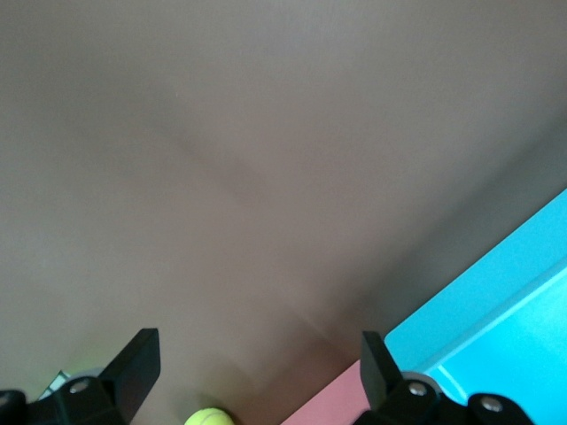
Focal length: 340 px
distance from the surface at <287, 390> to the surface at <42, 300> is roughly 33.7 cm
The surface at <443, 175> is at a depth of 32.3 cm.
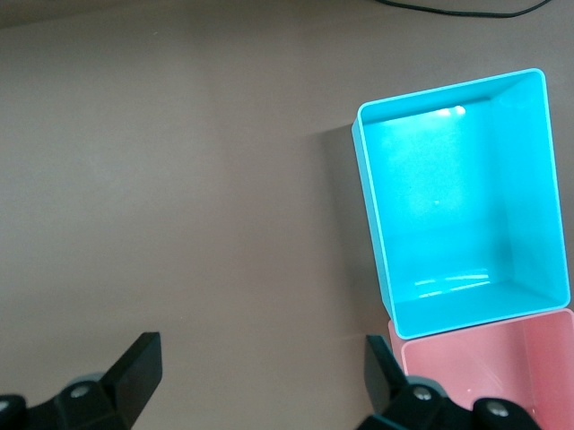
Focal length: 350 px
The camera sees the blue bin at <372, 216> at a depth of 49.1 cm.
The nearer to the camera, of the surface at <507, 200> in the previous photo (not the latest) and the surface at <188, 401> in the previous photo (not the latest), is the surface at <507, 200> in the previous photo (not the latest).
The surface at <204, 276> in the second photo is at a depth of 56.4 cm.
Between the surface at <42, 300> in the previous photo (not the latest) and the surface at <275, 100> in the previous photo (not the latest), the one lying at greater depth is the surface at <42, 300> in the previous photo (not the latest).
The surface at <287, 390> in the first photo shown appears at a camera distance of 40.9 cm.
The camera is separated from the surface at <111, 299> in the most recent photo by 56.7 cm.
